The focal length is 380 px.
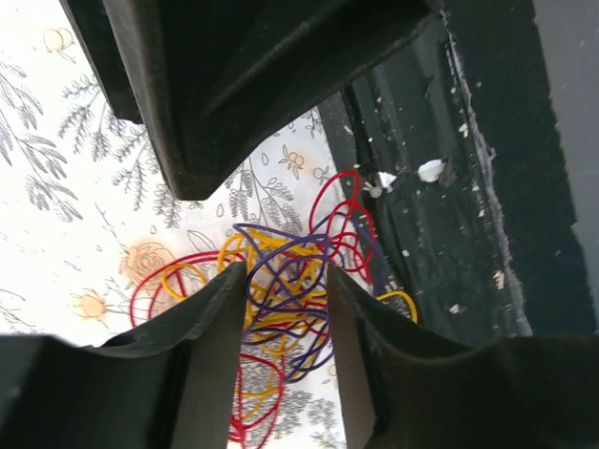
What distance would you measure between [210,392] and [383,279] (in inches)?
6.49

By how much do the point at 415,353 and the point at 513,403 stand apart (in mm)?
32

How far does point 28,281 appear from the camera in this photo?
0.189 meters

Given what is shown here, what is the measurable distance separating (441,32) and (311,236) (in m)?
0.136

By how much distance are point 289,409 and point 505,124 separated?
21.6 cm

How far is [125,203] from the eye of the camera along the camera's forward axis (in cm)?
19.2

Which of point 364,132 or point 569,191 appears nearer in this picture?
point 364,132

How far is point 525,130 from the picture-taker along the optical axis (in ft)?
0.753

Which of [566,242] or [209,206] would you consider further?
[566,242]

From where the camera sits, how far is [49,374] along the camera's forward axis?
0.105ft

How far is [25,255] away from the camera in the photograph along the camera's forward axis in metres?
0.187

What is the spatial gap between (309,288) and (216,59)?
0.158 m

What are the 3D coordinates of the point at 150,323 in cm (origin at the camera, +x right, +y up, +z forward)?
(-3.5, -2.3, 8.6)

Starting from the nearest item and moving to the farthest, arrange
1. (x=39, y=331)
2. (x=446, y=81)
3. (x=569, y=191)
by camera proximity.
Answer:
(x=39, y=331) < (x=446, y=81) < (x=569, y=191)

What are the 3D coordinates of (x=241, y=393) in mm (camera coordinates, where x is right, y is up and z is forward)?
(-34, -99, 218)

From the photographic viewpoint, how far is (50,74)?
177mm

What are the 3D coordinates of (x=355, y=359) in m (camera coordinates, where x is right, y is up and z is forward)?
(0.012, -0.030, 0.083)

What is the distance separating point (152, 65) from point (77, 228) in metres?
0.159

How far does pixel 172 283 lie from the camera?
20.3 centimetres

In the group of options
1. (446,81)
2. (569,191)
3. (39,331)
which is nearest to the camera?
(39,331)

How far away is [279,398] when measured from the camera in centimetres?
22.4

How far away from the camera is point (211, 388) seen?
3.27 inches
